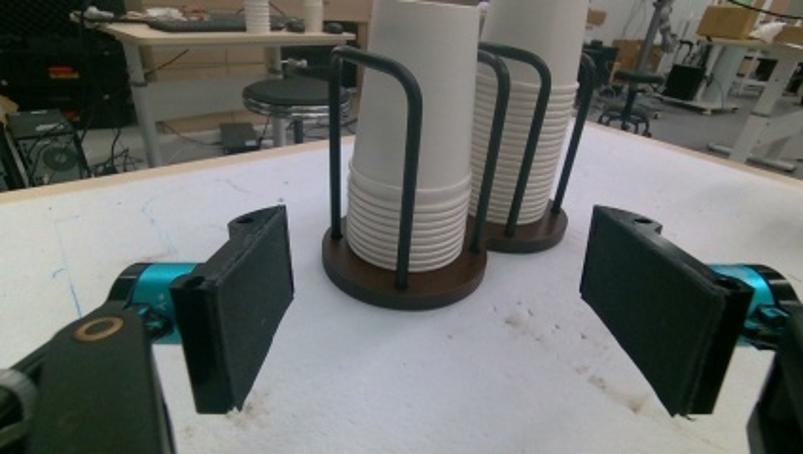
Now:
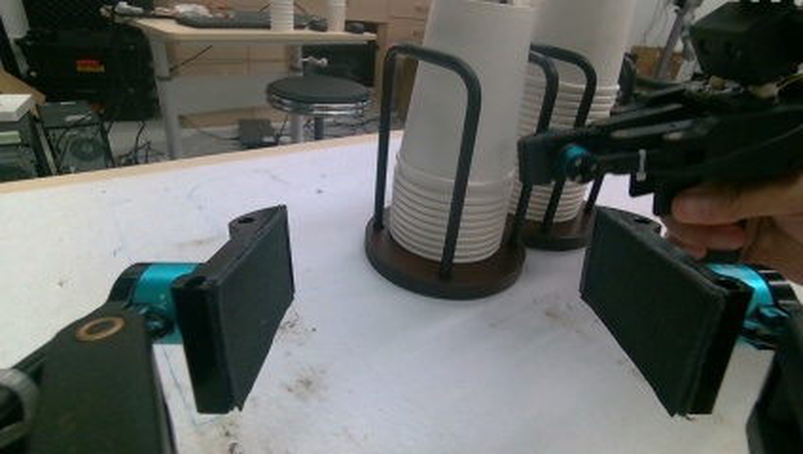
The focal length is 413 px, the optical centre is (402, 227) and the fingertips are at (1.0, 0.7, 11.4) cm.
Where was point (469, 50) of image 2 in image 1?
[412, 53]
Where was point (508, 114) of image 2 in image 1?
[458, 117]
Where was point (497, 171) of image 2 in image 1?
[453, 175]
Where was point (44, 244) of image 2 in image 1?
out of view
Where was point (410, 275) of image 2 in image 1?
[365, 286]
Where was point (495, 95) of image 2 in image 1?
[443, 98]
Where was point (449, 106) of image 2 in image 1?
[396, 112]
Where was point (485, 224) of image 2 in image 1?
[442, 231]
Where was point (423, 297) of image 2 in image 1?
[378, 309]
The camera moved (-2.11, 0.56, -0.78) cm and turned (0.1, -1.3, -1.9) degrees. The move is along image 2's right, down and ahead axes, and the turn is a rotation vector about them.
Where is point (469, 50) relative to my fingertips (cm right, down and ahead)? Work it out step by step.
In image 1: (412, 53)
Lens distortion: small
Corrected for the turn = (412, 53) rotated by (-0.1, 1.3, 1.9) degrees = (427, 54)
Disparity in x = 427 - 469 = -42 px
Pixels from centre = 427 - 402 = 25 px
Depth = (focal length * move right - pixels from centre * move ahead) / disparity = (413 * (-2.11) - 25 * (-0.78)) / (-42) = (-871.43 - (-19.5)) / (-42) = -851.93 / (-42) = 20.3 cm
Right of the camera = (x - centre x) * depth / focal length = (469 - 402) * 20.3 / 413 = 3.3 cm
Down from the camera = (y - centre y) * depth / focal length = (50 - 227) * 20.3 / 413 = -8.7 cm
From the fingertips = (right, down, depth) - fingertips = (3.3, -8.7, 20.3) - (1.0, 0.7, 11.4) = (2.3, -9.4, 8.9) cm
Between the fingers? no
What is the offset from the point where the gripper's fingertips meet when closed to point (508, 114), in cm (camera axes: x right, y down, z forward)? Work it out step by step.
In image 1: (458, 117)
Lens distortion: small
Corrected for the turn = (458, 117) rotated by (-0.1, 1.3, 1.9) degrees = (471, 119)
Disparity in x = 471 - 508 = -37 px
Pixels from centre = 471 - 402 = 69 px
Depth = (focal length * move right - pixels from centre * move ahead) / disparity = (413 * (-2.11) - 69 * (-0.78)) / (-37) = (-871.43 - (-53.82)) / (-37) = -817.61 / (-37) = 22.1 cm
Right of the camera = (x - centre x) * depth / focal length = (508 - 402) * 22.1 / 413 = 5.7 cm
Down from the camera = (y - centre y) * depth / focal length = (114 - 227) * 22.1 / 413 = -6.0 cm
From the fingertips = (right, down, depth) - fingertips = (5.7, -6.0, 22.1) - (1.0, 0.7, 11.4) = (4.7, -6.7, 10.7) cm
Between the fingers? no
